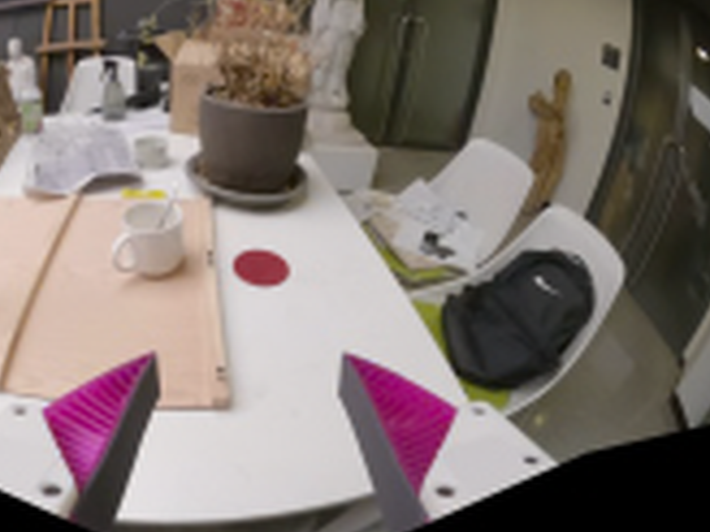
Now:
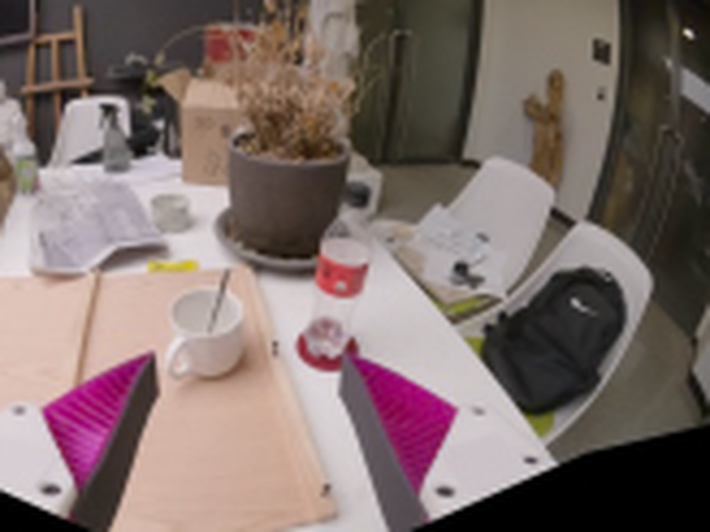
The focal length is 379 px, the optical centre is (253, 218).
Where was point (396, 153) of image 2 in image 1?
[399, 135]
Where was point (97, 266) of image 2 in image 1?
[79, 189]
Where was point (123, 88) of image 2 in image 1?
[132, 50]
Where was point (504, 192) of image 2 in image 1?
[486, 173]
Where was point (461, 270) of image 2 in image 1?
[430, 240]
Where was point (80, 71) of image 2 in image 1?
[94, 33]
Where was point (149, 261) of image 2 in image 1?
[124, 189]
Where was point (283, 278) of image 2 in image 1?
[237, 211]
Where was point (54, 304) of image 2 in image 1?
[37, 217]
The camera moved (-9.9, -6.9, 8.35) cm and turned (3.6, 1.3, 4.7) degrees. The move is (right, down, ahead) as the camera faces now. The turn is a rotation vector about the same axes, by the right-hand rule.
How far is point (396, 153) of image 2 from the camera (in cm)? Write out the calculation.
Same point in image 1: (399, 135)
Lens distortion: too large to triangulate
Estimated depth ≈ 348.4 cm
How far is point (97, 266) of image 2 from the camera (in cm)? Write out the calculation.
Same point in image 1: (79, 189)
Lens distortion: too large to triangulate
Estimated depth ≈ 63.3 cm
